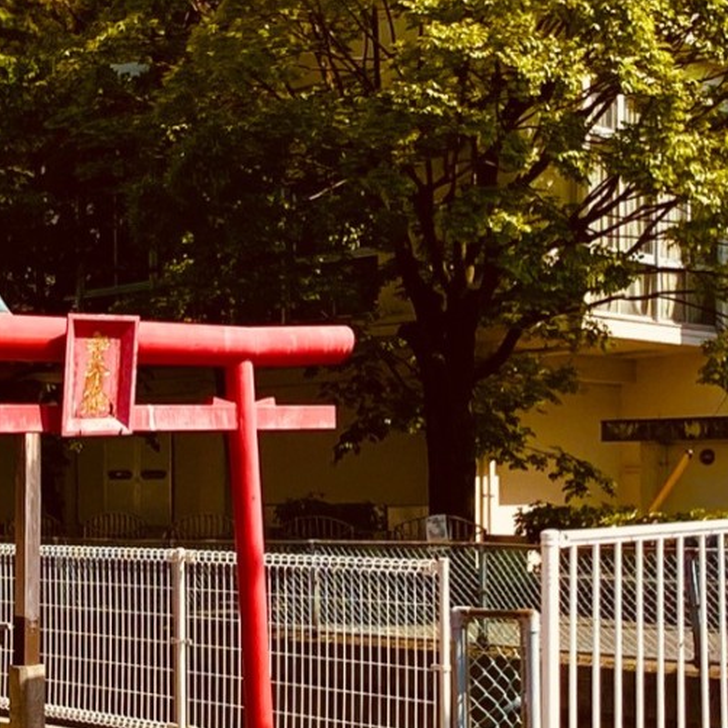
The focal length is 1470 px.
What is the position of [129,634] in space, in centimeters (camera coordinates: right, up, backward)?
(-159, -184, -999)

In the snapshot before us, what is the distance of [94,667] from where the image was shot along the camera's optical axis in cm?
1029

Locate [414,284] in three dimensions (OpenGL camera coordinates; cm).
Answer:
(53, 84, -1571)

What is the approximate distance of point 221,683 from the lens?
934cm

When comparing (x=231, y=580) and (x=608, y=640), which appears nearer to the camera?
(x=608, y=640)

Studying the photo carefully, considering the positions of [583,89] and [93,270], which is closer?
[583,89]

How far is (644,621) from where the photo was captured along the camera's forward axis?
24.1 feet

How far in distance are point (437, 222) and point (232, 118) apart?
2245 millimetres

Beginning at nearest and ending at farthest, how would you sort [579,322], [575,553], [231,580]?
1. [575,553]
2. [231,580]
3. [579,322]

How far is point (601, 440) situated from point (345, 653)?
44.5 feet

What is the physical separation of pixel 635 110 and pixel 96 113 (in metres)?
6.41

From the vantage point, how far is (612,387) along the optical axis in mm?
21751

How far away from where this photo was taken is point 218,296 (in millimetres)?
15515

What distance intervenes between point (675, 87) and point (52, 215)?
9.38 metres

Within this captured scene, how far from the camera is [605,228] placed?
52.7ft

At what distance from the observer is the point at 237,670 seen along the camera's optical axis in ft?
30.3

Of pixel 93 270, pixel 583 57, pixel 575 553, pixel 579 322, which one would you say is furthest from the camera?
pixel 93 270

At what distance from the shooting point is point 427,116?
42.6ft

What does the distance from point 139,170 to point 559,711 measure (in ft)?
33.0

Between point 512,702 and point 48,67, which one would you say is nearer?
point 512,702

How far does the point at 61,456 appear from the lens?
21847 millimetres

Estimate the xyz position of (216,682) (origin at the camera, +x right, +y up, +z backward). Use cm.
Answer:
(-94, -203, -937)

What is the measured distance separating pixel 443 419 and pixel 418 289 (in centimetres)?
145
